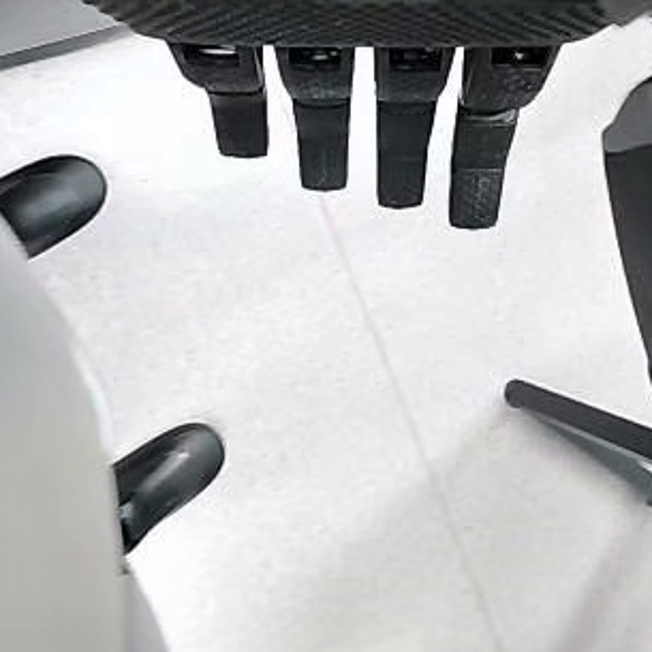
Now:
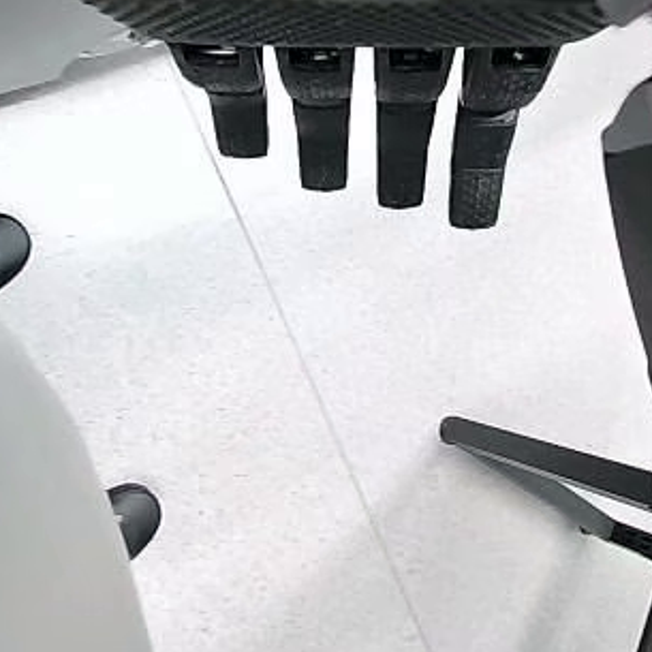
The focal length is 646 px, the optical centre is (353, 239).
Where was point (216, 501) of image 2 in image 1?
[278, 446]
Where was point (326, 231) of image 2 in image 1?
hidden
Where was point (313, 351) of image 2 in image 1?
[379, 306]
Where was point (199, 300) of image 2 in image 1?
[267, 249]
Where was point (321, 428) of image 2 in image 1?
[384, 383]
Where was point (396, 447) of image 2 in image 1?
[460, 407]
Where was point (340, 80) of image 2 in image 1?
on the gripper
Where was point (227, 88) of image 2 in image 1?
on the gripper
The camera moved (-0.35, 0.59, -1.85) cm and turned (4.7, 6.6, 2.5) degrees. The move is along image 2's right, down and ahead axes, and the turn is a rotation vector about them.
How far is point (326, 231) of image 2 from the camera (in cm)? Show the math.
Same point in image 1: hidden, so can't triangulate
Depth by eye: about 69.4 cm
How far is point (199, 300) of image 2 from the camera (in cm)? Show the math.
Same point in image 1: (267, 249)
Lens distortion: small
With the camera's turn undone = (267, 249) rotated by (-4.7, -6.6, -2.5) degrees = (191, 309)
Parallax in y = 309 - 300 = 9 px, too small to triangulate
Depth by eye: about 61.7 cm
